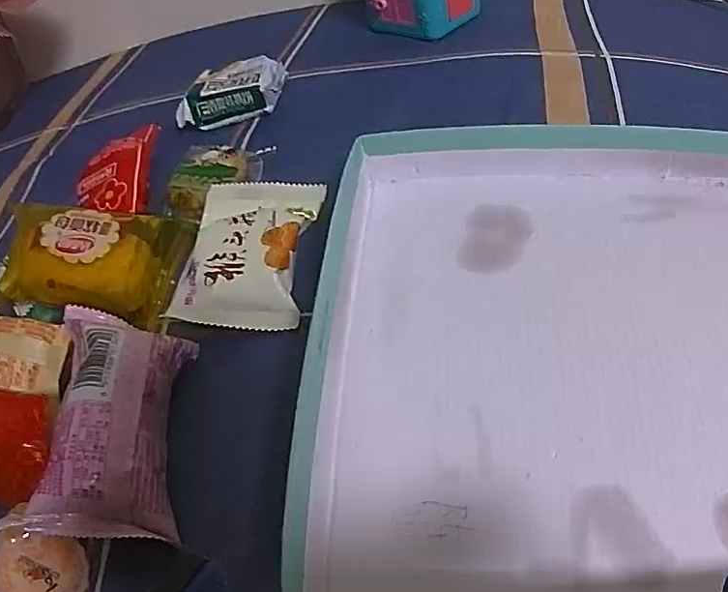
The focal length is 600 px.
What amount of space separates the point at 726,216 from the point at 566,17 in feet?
0.833

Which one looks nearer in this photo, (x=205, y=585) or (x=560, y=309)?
(x=205, y=585)

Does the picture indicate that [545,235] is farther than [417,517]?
Yes

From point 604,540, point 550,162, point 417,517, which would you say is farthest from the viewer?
point 550,162

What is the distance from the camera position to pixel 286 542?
0.583ft

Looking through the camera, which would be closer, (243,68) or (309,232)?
(309,232)

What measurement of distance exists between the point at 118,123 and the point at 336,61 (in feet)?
0.602

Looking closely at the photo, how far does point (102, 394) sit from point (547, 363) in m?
0.176

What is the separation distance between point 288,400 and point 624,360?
13.9cm

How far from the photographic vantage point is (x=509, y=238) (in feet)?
0.904

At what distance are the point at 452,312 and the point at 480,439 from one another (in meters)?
0.062

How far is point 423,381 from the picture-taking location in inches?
9.23

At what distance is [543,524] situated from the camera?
0.187 m

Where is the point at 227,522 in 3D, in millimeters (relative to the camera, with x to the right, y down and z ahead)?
(-55, 85, 214)

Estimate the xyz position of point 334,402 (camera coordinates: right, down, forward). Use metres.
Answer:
(-0.012, 0.042, 0.234)

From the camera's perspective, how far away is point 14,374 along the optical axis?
0.250 metres

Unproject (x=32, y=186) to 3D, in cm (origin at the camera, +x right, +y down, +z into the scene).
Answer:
(-27.2, -9.7, 42.6)

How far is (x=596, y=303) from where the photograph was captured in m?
0.242

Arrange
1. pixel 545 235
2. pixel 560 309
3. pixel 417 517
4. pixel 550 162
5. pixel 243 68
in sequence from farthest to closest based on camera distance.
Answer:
pixel 243 68 > pixel 550 162 > pixel 545 235 > pixel 560 309 > pixel 417 517

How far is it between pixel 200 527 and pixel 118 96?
420 mm

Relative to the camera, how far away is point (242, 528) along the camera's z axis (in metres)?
0.211

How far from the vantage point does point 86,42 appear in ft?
1.895

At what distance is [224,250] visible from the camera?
28.3 cm
